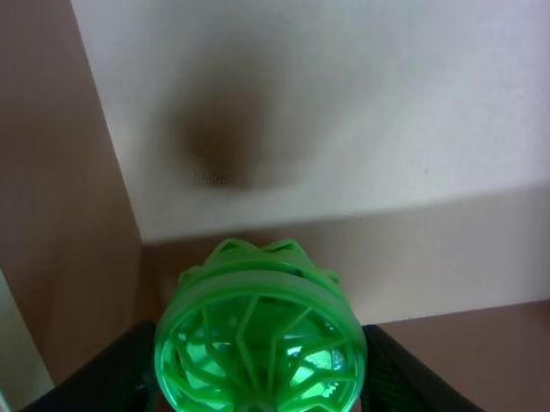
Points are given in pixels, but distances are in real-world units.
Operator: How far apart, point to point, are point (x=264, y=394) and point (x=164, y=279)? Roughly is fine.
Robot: Estimated: 99 millimetres.
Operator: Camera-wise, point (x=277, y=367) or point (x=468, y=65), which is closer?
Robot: Point (x=277, y=367) is closer.
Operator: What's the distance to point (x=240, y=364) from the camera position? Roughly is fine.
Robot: Approximately 86 millimetres.
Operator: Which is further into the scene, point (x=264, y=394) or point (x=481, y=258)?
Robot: Point (x=481, y=258) is the more distant one.
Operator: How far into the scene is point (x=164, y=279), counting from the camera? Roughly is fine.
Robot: Point (x=164, y=279) sits about 169 millimetres away.
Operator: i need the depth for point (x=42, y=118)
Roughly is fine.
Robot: About 105 millimetres from the camera.
